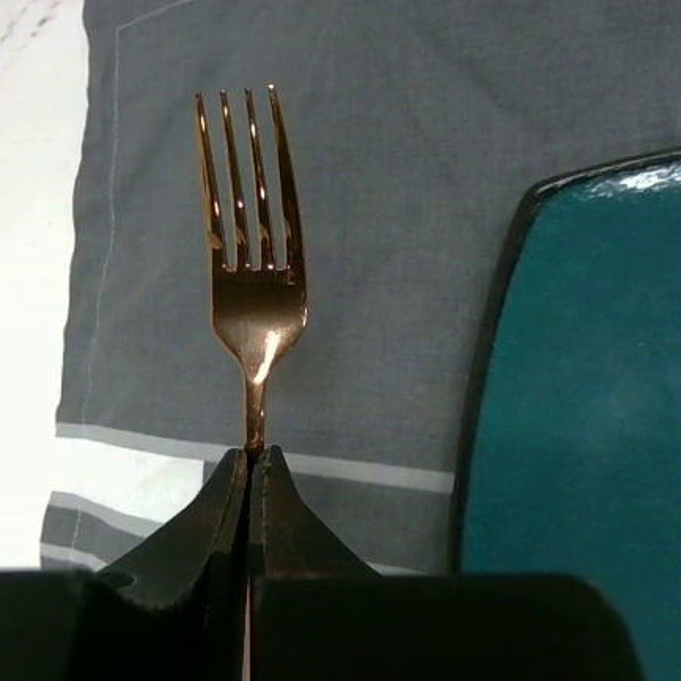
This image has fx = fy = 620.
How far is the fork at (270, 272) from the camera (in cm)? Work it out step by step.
Real span ≈ 2.1 cm
Opposite edges: (211, 278), (304, 269)
Span in pixels = sqrt((304 - 211)^2 + (278 - 269)^2) = 93 px
Distance = focal length * real span / span in pixels = 620 * 2.1 / 93 = 14.0 cm
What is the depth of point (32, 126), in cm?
29.4
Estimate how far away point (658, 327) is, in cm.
14.3
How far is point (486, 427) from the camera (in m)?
0.162
